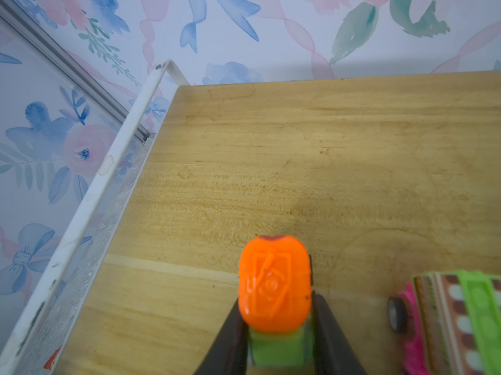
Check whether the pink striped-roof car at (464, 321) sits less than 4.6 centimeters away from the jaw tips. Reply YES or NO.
NO.
